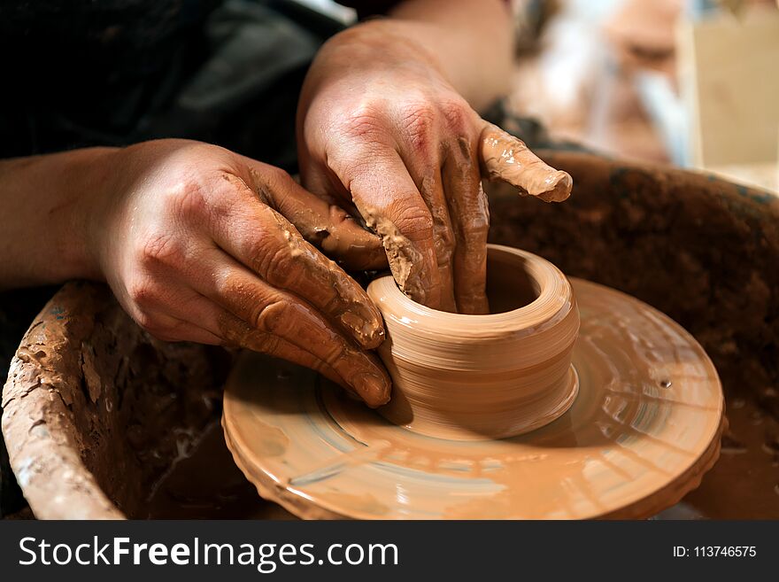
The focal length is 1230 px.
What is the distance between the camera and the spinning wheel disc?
591 millimeters.
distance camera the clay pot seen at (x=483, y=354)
596 millimeters from the camera.
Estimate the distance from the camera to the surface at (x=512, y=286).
I'd estimate 678 millimeters.
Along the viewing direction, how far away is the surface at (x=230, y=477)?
It's 741 millimeters away.
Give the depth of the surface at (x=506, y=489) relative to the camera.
583 millimeters.
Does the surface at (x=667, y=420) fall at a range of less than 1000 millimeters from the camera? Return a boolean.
true
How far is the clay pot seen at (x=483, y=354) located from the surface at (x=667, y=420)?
Straight line: 109 millimeters.
